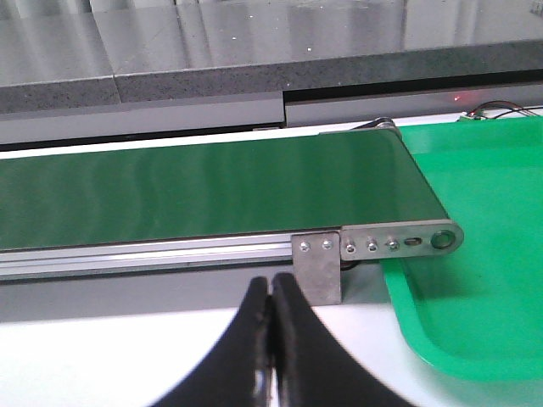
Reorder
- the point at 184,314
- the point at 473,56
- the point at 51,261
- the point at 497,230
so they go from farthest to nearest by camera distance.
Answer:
1. the point at 473,56
2. the point at 497,230
3. the point at 184,314
4. the point at 51,261

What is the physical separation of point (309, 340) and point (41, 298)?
1.125 ft

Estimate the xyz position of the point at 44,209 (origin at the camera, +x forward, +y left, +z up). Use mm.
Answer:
(337, 179, -12)

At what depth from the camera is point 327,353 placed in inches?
2.98

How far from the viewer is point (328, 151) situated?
37.8 centimetres

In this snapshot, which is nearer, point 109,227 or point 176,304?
point 109,227

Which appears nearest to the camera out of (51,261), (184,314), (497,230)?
(51,261)

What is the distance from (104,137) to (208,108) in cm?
16.0

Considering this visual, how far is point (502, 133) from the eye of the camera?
1.581 feet

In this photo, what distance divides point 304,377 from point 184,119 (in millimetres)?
558

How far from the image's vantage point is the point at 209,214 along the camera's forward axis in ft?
1.021

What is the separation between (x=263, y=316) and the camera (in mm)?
89

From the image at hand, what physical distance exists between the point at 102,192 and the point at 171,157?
0.073m

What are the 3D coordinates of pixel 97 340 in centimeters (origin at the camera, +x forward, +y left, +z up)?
(31.0, 12.6, -10.8)

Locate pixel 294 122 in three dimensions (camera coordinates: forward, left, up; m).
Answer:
(0.608, -0.038, 0.104)

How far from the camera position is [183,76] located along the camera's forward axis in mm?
548

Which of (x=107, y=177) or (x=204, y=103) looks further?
(x=204, y=103)

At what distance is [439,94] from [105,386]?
0.531m

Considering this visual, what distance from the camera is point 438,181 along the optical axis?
44.5cm

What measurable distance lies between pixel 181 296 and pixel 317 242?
12.7 cm

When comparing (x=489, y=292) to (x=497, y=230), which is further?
(x=497, y=230)

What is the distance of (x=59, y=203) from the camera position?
13.44 inches

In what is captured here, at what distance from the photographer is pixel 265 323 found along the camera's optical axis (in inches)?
3.43
